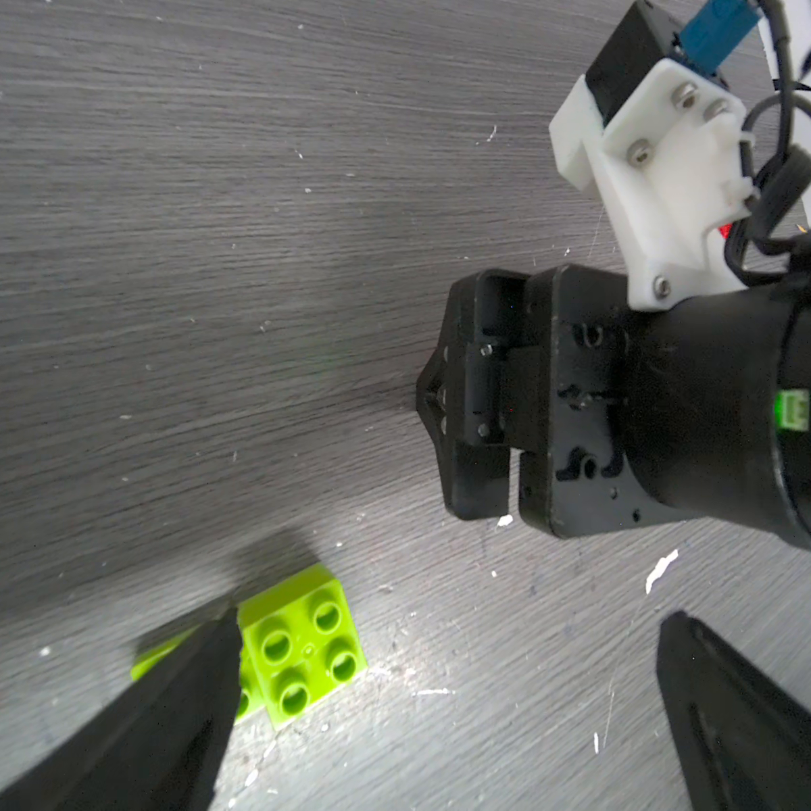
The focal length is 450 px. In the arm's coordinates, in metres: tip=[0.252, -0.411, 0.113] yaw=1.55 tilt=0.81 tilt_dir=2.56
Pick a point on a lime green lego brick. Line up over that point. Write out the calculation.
Lime green lego brick: pixel (304, 649)
Where the gripper would land: (345, 589)
Error right in the picture ≈ -0.013 m
Error up in the picture ≈ -0.015 m
Picture right, in the arm's axes = (cos(yaw), sin(yaw)) = (cos(1.55), sin(1.55)) = (0.021, 1.000)
Picture up, in the arm's axes = (-sin(yaw), cos(yaw)) = (-1.000, 0.021)
Move = error right · picture right + error up · picture up = -0.013 · (0.021, 1.000) + (-0.015) · (-1.000, 0.021) = (0.015, -0.013) m
Goal = tip + move = (0.252, -0.411) + (0.015, -0.013) = (0.267, -0.424) m
Distance to move = √(0.015² + (-0.013)²) = 0.01985 m
Lined up before the move (within 0.02 m)? 0.01985 < 0.02, so yes
